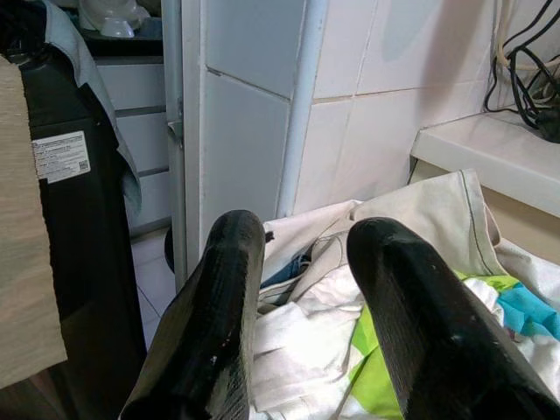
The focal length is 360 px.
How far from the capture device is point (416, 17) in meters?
0.306

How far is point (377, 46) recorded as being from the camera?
0.290 m

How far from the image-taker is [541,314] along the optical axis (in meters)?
0.285

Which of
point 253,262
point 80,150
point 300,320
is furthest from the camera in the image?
point 80,150

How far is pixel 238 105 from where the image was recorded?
0.313 m

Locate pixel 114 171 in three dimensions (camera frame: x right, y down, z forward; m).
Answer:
(-0.194, -0.041, 0.416)

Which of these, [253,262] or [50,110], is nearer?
[253,262]

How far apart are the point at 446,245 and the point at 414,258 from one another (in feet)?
0.928

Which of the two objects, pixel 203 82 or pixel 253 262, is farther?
pixel 203 82

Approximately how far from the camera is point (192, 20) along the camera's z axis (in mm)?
315

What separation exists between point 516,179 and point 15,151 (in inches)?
18.86

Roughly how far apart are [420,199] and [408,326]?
290 mm

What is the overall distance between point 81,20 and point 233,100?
907 mm

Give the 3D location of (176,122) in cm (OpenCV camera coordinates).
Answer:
(-10.6, -8.7, 36.9)

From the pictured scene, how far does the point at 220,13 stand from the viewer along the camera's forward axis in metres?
0.296

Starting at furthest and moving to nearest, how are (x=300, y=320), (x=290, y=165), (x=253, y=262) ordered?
(x=290, y=165), (x=300, y=320), (x=253, y=262)

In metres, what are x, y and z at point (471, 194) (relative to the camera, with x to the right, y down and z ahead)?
(0.178, -0.010, 0.319)

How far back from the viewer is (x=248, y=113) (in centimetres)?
30.5

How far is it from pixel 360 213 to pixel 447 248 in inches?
3.38

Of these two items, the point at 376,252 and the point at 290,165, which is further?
the point at 290,165

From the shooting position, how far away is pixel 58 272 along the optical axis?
0.390 metres

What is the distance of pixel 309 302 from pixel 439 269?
19.4 cm

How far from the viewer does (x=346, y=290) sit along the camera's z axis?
0.924 feet
